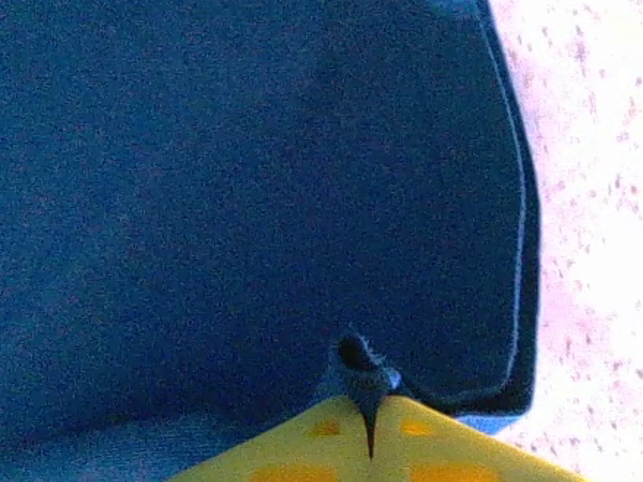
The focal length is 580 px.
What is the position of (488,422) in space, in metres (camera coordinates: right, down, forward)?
(0.059, 0.064, 0.202)

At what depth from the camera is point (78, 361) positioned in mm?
219

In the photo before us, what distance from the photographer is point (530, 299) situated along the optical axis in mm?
196

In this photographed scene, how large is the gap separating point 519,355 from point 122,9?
180 mm

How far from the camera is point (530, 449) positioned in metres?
0.22

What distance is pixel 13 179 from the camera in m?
0.21

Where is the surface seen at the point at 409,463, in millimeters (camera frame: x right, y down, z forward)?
(11, 27, 71)

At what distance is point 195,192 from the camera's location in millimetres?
193

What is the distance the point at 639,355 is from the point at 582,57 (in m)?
0.11

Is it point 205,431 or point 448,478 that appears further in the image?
point 205,431

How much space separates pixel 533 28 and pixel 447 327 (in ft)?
0.32

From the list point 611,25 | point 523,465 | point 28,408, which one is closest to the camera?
point 523,465

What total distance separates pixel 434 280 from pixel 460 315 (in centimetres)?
1.4

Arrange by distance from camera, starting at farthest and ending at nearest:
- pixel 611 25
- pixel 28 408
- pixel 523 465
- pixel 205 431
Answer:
pixel 28 408
pixel 205 431
pixel 611 25
pixel 523 465

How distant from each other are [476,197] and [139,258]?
0.379 feet

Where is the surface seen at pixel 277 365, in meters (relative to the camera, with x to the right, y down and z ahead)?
(-0.014, 0.042, 0.196)

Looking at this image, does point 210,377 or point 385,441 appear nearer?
point 385,441

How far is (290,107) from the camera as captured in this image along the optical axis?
189 mm

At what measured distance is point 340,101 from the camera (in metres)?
0.19

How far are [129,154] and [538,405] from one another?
173 millimetres

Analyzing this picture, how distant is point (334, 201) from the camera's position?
18.4cm

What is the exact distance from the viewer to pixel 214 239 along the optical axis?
193 mm
